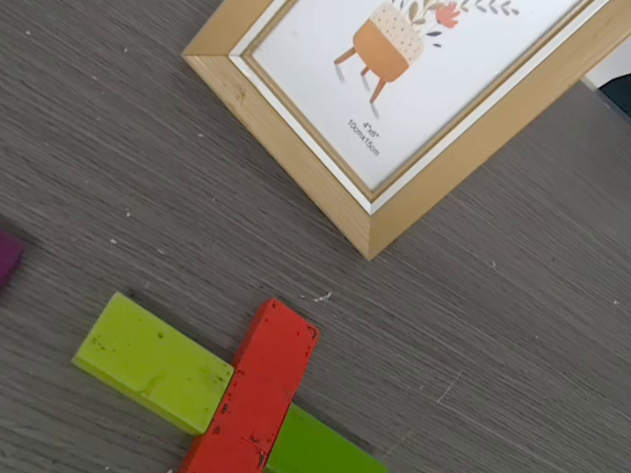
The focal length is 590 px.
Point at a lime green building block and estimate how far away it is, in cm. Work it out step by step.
Position in the image: (133, 352)
Edges: (93, 326), (218, 402)
Size in the image = √((218 - 93)² + (402 - 326)²) = 146 px
True size ≈ 5.8 cm
Distance from the camera = focal length · true size / size in the image = 590 · 5.8 / 146 = 23.4 cm
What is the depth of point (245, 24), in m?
0.291
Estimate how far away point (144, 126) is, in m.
0.289
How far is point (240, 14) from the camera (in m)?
0.288
